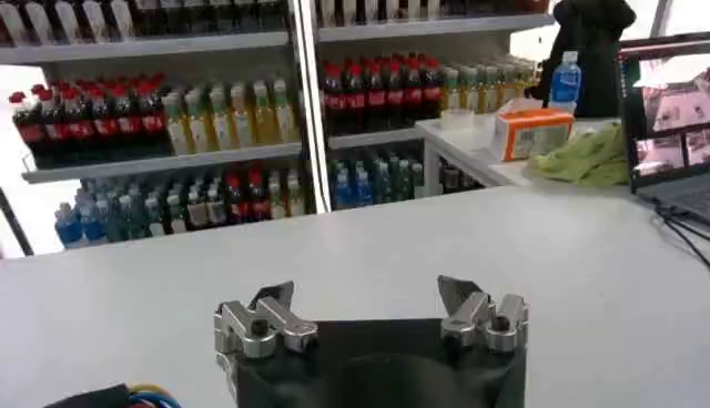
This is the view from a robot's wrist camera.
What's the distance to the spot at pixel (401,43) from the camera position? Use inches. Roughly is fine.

Approximately 45 inches.

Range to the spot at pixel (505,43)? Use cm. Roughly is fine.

About 118 centimeters from the camera.

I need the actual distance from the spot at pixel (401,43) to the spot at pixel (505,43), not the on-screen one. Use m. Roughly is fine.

About 0.34 meters, straight-line.

